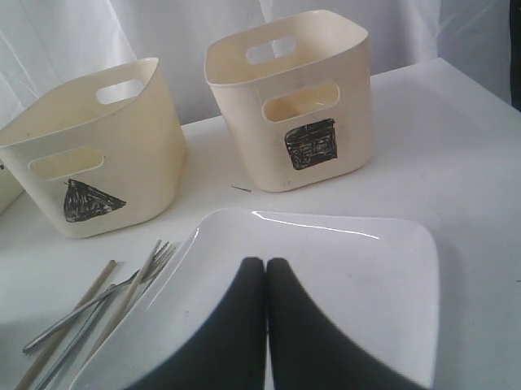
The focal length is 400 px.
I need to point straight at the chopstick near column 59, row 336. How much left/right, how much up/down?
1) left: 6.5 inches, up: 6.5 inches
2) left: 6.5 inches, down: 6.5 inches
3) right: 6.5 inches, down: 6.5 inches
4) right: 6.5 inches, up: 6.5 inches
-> 2
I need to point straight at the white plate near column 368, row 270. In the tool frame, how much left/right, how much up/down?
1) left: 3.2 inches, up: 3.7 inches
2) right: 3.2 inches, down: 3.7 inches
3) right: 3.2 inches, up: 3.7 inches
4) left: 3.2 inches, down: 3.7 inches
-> 2
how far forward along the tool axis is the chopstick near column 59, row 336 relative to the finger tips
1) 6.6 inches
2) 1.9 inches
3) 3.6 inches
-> 1
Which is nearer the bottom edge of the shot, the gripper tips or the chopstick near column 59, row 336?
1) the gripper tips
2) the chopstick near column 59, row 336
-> 2
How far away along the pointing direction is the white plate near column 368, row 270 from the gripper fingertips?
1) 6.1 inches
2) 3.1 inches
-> 1
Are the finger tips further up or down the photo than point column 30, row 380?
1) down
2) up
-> 2
